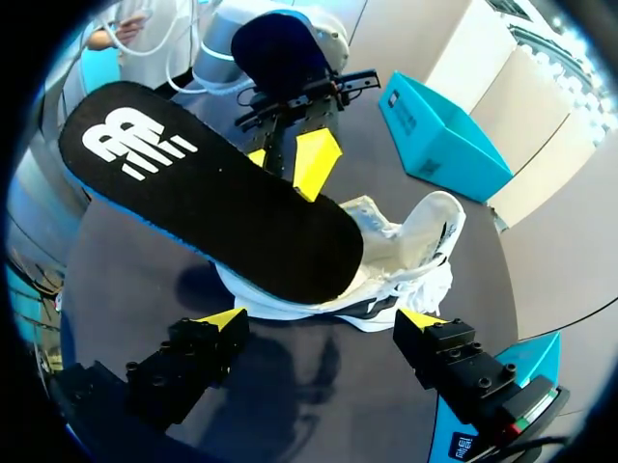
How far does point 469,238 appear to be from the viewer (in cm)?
36.7

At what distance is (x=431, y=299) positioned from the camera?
208mm

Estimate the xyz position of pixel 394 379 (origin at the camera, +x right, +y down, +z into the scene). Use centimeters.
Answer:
(9.4, 18.6, 20.7)

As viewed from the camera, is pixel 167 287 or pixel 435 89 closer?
pixel 167 287

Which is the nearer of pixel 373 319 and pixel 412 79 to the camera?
pixel 373 319

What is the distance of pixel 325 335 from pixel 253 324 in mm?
84

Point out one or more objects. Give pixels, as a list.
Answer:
- insole (203, 204)

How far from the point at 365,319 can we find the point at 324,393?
10.2 cm

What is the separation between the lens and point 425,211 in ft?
0.484

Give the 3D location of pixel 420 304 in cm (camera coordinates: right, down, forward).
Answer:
(11.2, 7.6, 20.4)

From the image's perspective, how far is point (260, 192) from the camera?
0.322 ft

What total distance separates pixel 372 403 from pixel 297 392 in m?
0.097

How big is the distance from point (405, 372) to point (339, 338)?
0.364 ft

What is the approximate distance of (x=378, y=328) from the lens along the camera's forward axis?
222 mm

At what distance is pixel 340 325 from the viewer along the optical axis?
0.747 ft

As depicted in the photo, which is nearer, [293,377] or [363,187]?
[293,377]

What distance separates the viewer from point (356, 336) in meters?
0.226

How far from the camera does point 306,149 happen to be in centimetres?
11.4
